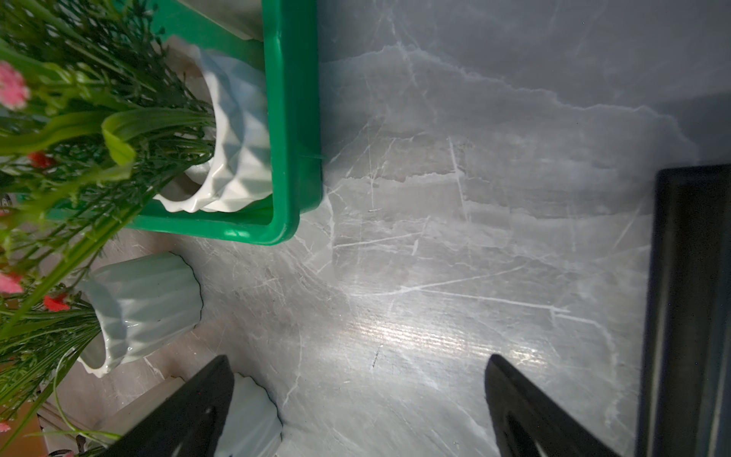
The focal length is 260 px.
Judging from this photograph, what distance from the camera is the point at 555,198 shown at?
14.5 cm

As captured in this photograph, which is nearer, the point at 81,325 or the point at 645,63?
the point at 645,63

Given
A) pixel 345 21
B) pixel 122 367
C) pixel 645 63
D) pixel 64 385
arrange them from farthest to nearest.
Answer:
pixel 64 385, pixel 122 367, pixel 345 21, pixel 645 63

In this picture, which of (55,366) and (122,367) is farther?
(122,367)

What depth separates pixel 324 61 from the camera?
18.7 centimetres

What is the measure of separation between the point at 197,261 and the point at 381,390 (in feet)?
0.73

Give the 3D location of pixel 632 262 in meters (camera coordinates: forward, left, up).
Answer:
(0.136, -0.146, -0.019)

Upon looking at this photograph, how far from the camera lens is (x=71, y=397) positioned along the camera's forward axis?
0.48 m

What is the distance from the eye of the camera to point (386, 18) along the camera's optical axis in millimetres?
166

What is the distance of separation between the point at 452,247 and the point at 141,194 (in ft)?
0.58

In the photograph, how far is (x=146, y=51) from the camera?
0.11 meters

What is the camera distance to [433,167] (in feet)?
0.55

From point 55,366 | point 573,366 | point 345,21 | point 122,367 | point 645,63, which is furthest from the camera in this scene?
point 122,367

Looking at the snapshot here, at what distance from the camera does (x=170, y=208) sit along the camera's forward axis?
5.81 inches

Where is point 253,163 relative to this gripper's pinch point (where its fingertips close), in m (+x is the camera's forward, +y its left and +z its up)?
(0.048, 0.059, 0.082)

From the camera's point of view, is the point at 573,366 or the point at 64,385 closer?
the point at 573,366

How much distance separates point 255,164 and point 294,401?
220mm

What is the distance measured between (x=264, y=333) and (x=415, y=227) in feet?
0.60

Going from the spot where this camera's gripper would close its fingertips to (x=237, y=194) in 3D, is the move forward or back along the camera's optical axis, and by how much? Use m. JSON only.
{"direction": "forward", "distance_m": 0.054}

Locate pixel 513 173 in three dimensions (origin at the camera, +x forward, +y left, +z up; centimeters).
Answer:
(15.1, -9.2, 2.8)

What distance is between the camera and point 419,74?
0.16 m

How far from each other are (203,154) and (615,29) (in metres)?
0.22

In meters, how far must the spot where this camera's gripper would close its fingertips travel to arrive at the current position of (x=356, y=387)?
0.15

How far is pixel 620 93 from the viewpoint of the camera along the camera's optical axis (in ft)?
0.42

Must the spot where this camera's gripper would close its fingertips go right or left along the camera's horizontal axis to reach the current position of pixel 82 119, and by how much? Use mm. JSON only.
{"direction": "left", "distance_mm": 96}

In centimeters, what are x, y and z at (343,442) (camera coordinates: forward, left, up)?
(23.3, 1.4, -18.6)

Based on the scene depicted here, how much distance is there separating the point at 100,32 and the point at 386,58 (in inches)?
5.57
